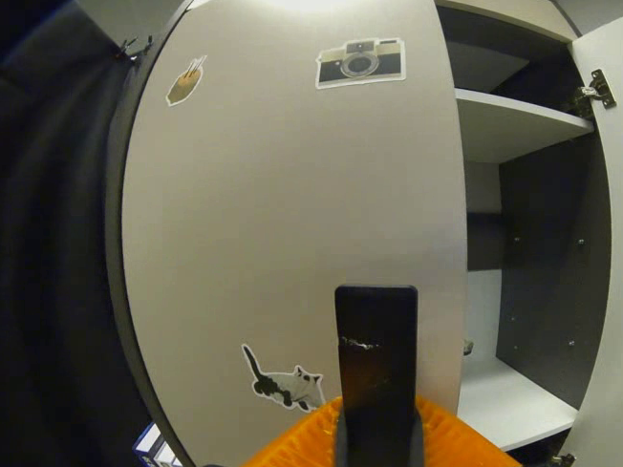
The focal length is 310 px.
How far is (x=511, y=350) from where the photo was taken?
1.365 feet

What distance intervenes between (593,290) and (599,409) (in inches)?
6.88

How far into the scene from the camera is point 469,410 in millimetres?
323

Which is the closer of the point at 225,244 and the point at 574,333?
the point at 225,244

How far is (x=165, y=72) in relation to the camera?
0.20 metres

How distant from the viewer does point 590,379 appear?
209 millimetres

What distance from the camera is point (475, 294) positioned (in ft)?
1.53

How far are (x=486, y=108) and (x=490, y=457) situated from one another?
0.31 m

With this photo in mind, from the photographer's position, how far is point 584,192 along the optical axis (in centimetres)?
25.8

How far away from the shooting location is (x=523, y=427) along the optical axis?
9.53 inches

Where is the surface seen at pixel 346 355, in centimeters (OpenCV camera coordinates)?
(1.1, 4.9, 10.0)

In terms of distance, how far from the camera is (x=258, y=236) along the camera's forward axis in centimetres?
17.8

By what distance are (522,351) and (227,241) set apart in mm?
495

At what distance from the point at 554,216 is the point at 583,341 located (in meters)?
0.20

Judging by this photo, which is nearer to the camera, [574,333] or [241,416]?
[241,416]

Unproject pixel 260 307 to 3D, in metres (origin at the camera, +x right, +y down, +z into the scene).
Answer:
(-0.032, 0.049, 0.175)

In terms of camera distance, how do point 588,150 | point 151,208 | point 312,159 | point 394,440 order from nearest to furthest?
point 394,440, point 312,159, point 151,208, point 588,150
